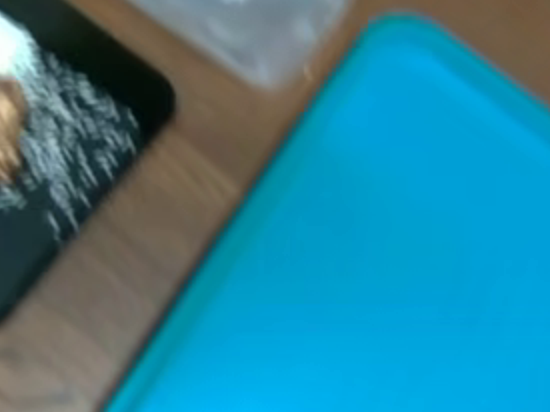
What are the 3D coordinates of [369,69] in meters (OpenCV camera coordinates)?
(0.066, -0.099, 0.489)

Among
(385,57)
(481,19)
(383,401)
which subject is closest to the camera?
(383,401)

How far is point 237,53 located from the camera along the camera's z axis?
0.44m

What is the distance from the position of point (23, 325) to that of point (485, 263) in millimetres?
305

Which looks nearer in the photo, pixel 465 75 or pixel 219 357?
pixel 219 357

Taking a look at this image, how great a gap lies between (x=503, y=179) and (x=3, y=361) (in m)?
0.37

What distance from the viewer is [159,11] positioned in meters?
0.43

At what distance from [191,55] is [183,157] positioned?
0.251 ft

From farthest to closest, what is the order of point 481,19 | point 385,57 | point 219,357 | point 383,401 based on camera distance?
point 481,19 > point 385,57 > point 383,401 > point 219,357

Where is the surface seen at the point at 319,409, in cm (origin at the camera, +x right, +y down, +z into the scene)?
(2.4, 11.5, 37.1)

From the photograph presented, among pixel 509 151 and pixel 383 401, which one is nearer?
pixel 383 401

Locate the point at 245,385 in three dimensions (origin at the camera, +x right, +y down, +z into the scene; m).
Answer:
(-0.017, 0.099, 0.358)

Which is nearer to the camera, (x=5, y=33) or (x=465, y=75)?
(x=5, y=33)

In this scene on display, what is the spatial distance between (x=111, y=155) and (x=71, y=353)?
0.12 meters

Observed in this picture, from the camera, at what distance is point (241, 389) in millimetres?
356

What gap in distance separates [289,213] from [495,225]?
0.517 feet

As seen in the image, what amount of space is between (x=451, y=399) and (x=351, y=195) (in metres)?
0.14

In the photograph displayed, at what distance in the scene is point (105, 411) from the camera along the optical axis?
31.4cm

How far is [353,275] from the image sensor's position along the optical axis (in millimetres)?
415

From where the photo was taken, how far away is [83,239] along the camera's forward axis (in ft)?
1.15

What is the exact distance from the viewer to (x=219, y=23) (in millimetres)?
433

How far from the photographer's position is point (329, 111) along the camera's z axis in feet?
1.50

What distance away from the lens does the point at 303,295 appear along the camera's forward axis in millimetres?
395
